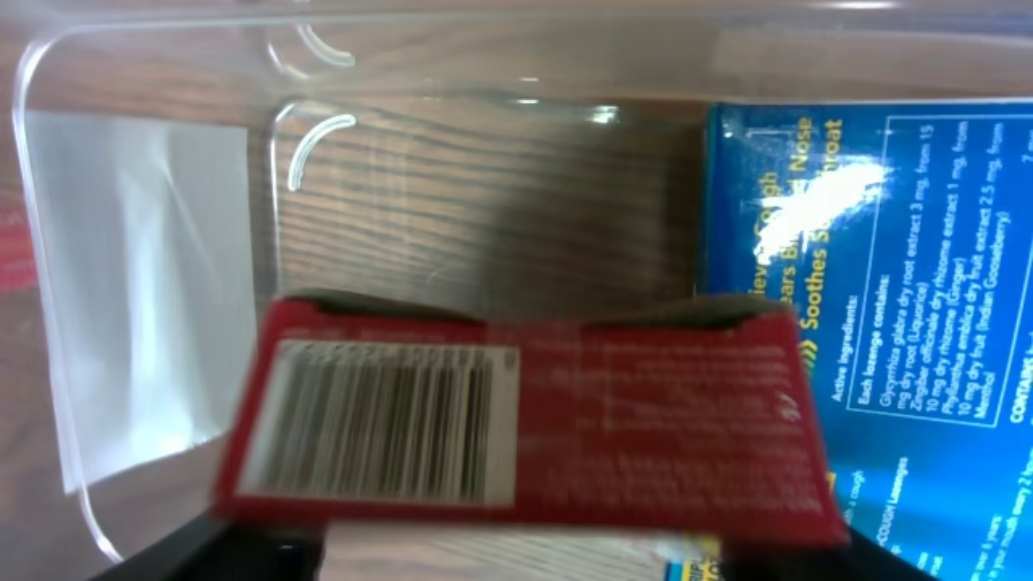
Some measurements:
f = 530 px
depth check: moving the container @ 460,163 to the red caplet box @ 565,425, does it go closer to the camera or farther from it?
closer
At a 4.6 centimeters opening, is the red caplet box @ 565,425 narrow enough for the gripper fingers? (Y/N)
Y
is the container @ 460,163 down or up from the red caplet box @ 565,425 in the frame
up
